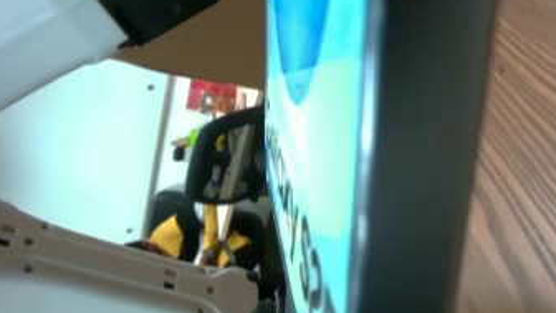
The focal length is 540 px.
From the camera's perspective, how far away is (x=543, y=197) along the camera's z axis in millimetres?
340

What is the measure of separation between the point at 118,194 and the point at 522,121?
2.40m

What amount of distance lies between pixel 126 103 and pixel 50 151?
1.348 ft

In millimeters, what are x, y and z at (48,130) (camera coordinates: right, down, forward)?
(-998, -119, 2387)

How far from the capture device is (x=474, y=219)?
1.359ft

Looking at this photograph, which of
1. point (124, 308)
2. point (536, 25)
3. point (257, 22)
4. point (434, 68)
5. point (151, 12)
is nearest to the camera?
point (434, 68)

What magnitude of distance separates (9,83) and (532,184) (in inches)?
12.37

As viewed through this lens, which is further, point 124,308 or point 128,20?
point 124,308

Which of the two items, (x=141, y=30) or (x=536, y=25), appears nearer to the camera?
(x=141, y=30)

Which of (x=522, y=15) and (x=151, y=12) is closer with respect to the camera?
(x=151, y=12)

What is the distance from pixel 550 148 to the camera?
340 mm

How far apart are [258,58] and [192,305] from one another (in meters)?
0.54

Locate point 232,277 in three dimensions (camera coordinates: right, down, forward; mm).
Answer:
(-32, 87, 398)

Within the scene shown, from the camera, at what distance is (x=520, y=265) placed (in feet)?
1.16

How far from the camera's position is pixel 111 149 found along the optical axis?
2468 millimetres

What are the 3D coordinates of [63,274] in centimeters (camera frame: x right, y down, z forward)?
(-12.9, 7.0, 33.3)

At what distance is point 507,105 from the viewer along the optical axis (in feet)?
1.28

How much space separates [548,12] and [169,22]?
0.28 metres

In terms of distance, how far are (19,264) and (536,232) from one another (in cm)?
32.0

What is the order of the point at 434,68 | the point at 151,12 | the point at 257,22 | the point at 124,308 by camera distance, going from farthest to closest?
the point at 257,22 → the point at 124,308 → the point at 151,12 → the point at 434,68

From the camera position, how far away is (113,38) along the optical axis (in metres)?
0.23

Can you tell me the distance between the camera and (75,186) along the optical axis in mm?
2532

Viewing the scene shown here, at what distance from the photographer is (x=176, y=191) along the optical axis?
8.493 ft
